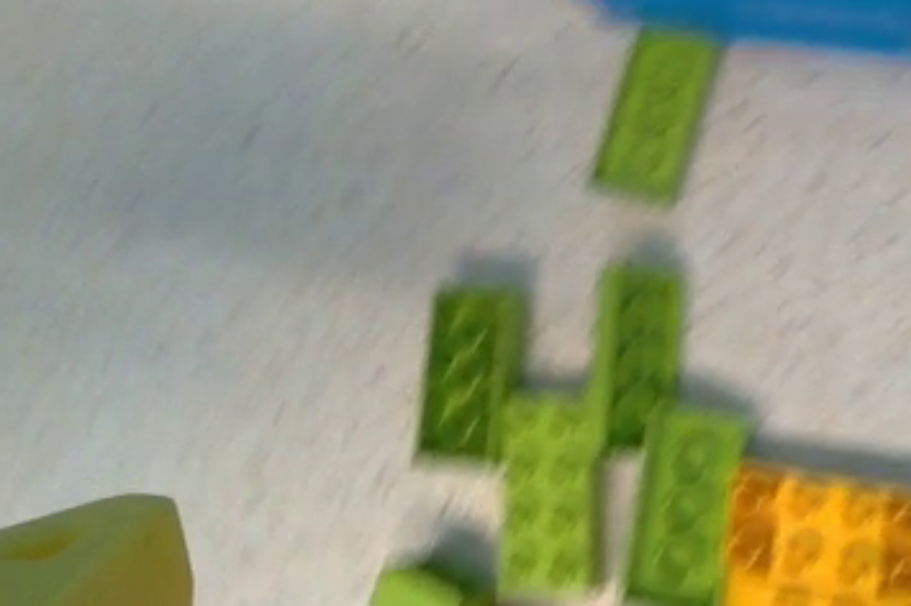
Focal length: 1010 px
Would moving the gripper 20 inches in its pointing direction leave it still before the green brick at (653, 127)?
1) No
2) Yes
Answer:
1
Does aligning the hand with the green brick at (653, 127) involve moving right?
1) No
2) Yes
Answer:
2
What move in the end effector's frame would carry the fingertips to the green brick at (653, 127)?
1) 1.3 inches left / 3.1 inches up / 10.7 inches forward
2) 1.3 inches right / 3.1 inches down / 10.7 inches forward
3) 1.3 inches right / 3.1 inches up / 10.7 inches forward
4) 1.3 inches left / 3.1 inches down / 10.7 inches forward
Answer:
2
